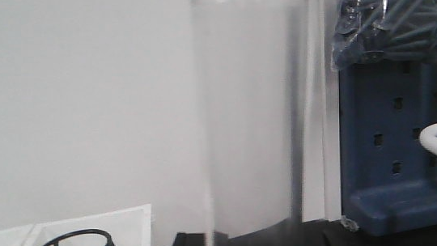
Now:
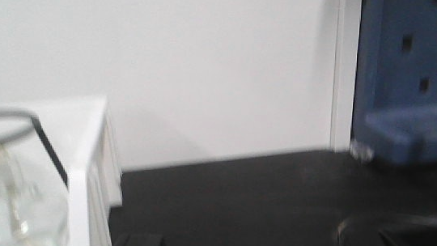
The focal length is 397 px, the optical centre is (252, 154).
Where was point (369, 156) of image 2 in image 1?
[355, 226]
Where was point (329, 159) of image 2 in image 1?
[324, 232]
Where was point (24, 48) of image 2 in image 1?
[85, 165]
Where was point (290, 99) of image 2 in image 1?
hidden
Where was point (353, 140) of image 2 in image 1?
[342, 214]
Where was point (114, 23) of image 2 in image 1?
[151, 142]
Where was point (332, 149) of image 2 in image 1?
[326, 221]
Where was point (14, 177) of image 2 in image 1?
out of view
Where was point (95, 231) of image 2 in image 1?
out of view
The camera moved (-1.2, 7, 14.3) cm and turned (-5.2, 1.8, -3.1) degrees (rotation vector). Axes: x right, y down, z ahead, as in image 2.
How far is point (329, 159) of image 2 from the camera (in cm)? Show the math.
In image 1: (324, 232)
Lens distortion: small
Without the rotation = (324, 232) rotated by (5.2, -1.8, 3.1) degrees = (307, 198)
Parallax in y = 198 − 159 = 39 px
Pixels from centre = 198 − 154 = 44 px
Depth = (focal length × move down − pixels from centre × move ahead) ÷ parallax = (397 × 7 − 44 × 14.3) ÷ 39 = (2779 − 629.2) ÷ 39 = 2149.8 ÷ 39 = 55.1 cm
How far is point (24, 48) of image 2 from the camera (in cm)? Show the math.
In image 1: (85, 165)
Lens distortion: small
Without the rotation = (85, 165) rotated by (5.2, -1.8, 3.1) degrees = (70, 119)
Parallax in y = 119 − 48 = 71 px
Pixels from centre = 119 − 154 = -35 px
Depth = (focal length × move down − pixels from centre × move ahead) ÷ parallax = (397 × 7 − (-35) × 14.3) ÷ 71 = (2779 − (-500.5)) ÷ 71 = 3279.5 ÷ 71 = 46.2 cm
